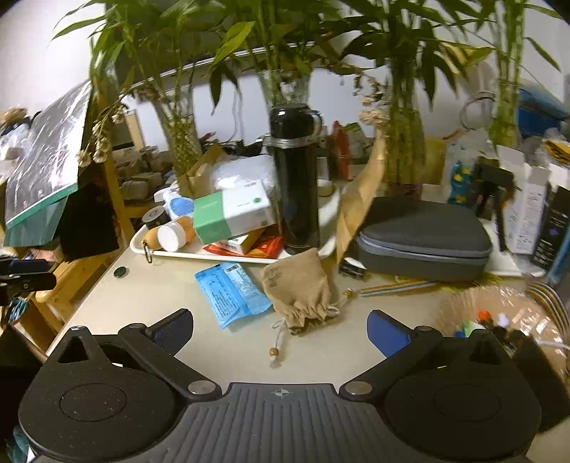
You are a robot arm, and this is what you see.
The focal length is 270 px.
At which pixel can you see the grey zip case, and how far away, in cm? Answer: <424, 239>, 33.2cm
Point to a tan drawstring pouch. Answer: <298, 289>
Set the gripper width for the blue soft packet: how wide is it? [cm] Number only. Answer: 7.4
